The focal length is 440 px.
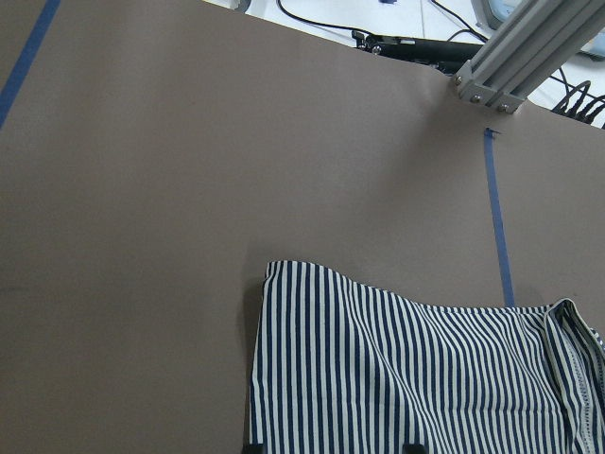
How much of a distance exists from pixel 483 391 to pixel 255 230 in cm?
20.2

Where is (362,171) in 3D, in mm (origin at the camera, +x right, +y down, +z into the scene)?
(50, -49, 372)

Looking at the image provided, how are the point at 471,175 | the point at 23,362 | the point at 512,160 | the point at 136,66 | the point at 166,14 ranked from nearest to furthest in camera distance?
the point at 23,362, the point at 136,66, the point at 166,14, the point at 471,175, the point at 512,160

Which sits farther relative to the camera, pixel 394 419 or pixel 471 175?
pixel 471 175

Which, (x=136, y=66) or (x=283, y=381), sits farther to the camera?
(x=136, y=66)

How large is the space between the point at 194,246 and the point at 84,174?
3.46 inches

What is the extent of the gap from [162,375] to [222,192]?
0.132 m

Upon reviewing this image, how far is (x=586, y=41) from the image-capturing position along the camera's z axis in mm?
377

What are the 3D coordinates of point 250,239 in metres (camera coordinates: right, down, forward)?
(-0.038, 0.007, 0.315)

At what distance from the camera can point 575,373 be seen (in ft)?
1.129

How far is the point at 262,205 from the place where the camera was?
32.9 centimetres

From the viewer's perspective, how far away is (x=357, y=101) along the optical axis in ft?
1.325

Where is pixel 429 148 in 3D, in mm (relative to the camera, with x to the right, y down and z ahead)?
(117, -76, 408)

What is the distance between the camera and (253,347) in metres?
0.285

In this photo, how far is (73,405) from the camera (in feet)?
0.791

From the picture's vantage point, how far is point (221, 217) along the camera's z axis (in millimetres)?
315

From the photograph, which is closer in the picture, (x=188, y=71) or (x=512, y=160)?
(x=188, y=71)

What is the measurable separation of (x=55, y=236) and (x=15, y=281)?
34mm

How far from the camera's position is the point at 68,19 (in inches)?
13.52

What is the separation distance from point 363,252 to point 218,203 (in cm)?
11.6

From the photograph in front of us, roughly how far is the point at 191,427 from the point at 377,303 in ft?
0.491

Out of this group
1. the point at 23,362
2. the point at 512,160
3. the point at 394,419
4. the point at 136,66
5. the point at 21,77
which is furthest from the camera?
the point at 512,160

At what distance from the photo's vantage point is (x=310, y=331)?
0.295 metres
